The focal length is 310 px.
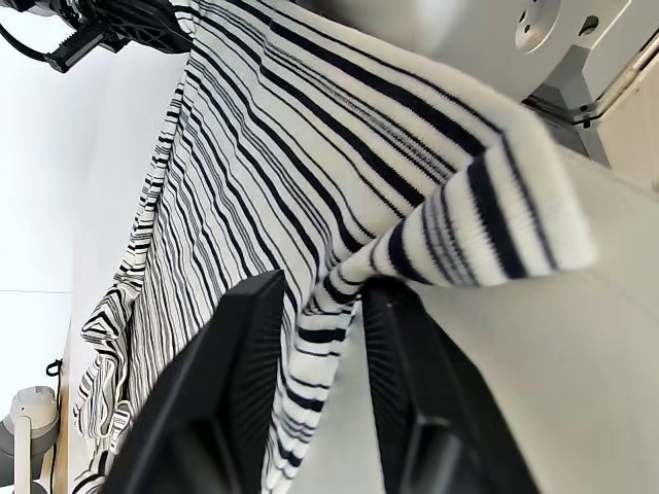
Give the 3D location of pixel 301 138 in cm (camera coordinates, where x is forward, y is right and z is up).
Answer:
(13.5, -1.3, 5.4)

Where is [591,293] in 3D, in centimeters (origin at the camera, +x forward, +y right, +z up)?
(7.9, 6.6, -0.8)

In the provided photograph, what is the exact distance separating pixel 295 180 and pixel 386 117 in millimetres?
51

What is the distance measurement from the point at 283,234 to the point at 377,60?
2.92 inches

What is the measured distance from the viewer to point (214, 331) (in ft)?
0.22

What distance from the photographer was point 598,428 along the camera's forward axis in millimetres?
76

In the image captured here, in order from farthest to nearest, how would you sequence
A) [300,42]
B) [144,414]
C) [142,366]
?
1. [142,366]
2. [300,42]
3. [144,414]

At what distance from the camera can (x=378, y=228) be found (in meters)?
0.09

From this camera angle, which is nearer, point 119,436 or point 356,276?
point 356,276

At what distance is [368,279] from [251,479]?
0.171ft

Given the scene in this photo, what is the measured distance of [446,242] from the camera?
7.3cm

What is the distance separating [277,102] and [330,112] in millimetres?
41

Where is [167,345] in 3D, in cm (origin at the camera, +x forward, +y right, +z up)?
(23.9, -12.6, -6.3)

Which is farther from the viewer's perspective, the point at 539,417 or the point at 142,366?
the point at 142,366

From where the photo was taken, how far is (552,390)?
82 millimetres

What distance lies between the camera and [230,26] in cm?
19.2

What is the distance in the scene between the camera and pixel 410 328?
0.213 feet

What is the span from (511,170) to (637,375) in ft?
0.19

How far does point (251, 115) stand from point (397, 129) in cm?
10.0

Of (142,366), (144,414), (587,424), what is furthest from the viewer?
(142,366)

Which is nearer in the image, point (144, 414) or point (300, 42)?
point (144, 414)

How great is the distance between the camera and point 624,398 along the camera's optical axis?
74mm

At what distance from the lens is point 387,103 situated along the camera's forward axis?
0.320 ft
